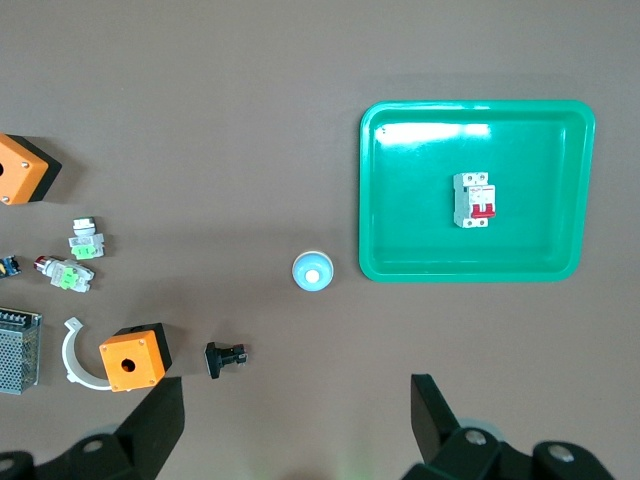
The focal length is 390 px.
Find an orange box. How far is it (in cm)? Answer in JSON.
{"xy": [22, 170], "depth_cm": 52.4}
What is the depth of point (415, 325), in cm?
62.8
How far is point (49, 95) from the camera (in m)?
0.568
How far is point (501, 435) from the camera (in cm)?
66.3
